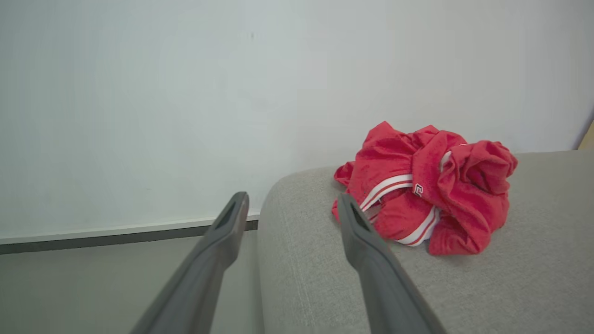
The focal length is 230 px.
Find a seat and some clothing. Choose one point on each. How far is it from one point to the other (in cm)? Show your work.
Seat: pixel (324, 287), depth ≈ 24.5 cm
Clothing: pixel (431, 195), depth ≈ 24.5 cm
Difference across the image ≈ 15.3 cm
Depth difference = 24.5 − 24.5 = 0.0 cm
Distance = √(difference across the image² + depth difference²) = √(15.3² + 0.0²) = 15.3 cm
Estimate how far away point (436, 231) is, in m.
0.26
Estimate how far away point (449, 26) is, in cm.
60.6
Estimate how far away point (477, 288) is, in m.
0.21
